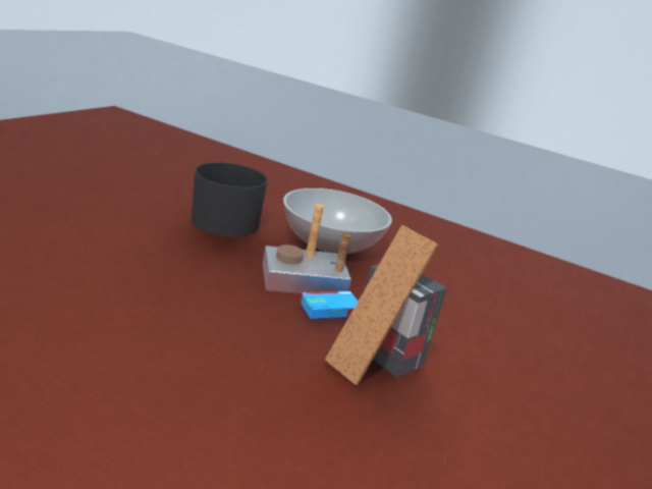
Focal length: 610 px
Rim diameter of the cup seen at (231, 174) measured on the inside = 9 cm
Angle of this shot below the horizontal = 24°
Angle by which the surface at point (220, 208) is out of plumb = 2°
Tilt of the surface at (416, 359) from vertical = 0°
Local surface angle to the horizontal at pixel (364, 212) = 66°
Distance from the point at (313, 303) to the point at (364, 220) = 24 cm
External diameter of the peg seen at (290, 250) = 3 cm
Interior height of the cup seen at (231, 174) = 6 cm
